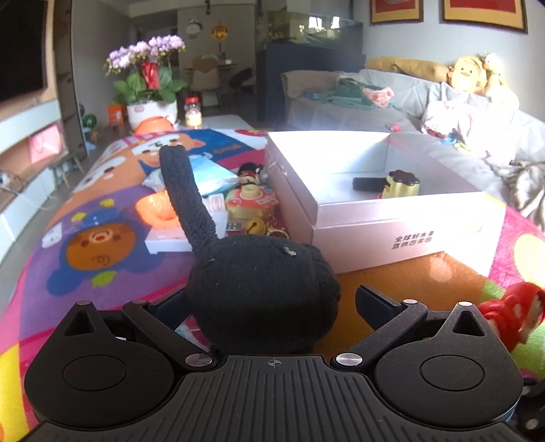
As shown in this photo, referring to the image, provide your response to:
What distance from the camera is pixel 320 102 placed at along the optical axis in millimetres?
1490

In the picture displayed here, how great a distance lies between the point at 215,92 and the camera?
11.695ft

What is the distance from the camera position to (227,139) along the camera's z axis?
47.3 cm

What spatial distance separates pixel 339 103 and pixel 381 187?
1.276 m

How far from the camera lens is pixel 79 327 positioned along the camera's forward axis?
0.224ft

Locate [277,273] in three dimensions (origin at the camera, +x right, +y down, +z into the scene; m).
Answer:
(0.002, 0.021, 0.104)

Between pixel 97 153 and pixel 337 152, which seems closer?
pixel 337 152

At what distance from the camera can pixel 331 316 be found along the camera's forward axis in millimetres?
111

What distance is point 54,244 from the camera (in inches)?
8.40

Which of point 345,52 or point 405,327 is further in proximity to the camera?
point 345,52

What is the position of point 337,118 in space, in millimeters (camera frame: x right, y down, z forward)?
(350, -575, 1263)

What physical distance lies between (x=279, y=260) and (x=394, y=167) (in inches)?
12.55

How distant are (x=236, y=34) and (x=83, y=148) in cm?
375.5

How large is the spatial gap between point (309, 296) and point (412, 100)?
69.70 inches

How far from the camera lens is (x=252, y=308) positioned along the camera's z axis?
10.0 cm

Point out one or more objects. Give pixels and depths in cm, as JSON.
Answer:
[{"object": "potted orchid", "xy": [150, 105], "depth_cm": 96.7}, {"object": "gold jar", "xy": [402, 185], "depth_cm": 25.9}, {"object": "colourful play mat", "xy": [85, 272], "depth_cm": 18.9}, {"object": "orange bowl", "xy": [158, 211], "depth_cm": 21.7}, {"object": "black plush swan", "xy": [262, 292], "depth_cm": 10.1}, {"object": "open white box", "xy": [402, 221], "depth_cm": 18.5}]

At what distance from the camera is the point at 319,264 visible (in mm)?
117

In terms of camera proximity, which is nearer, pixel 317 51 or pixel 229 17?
pixel 317 51
